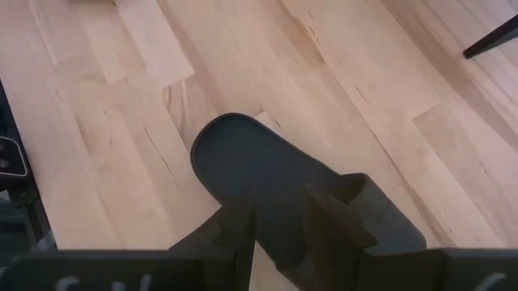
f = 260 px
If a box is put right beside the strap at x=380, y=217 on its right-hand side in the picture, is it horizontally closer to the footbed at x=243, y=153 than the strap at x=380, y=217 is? no
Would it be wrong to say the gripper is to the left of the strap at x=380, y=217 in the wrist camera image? no
